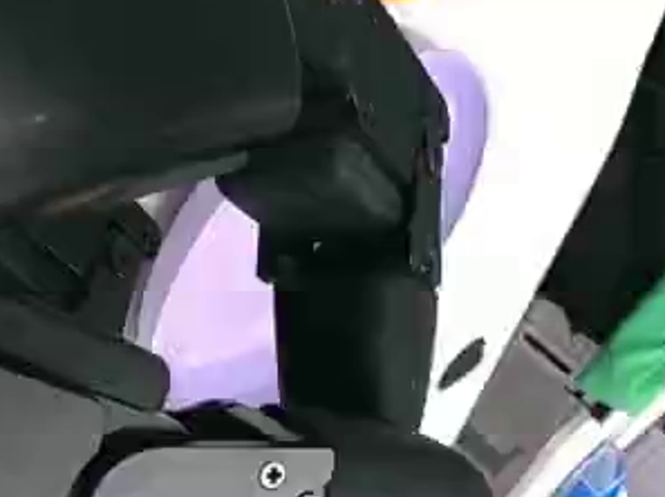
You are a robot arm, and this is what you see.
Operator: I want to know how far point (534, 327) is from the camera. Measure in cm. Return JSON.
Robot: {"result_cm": 102.3}
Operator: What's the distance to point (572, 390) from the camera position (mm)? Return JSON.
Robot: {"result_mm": 1042}
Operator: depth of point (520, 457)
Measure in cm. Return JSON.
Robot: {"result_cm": 129.6}
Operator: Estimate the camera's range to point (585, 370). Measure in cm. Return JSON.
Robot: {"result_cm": 96.9}
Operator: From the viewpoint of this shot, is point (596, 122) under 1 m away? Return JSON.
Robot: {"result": true}
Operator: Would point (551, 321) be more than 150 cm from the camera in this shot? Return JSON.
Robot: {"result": false}
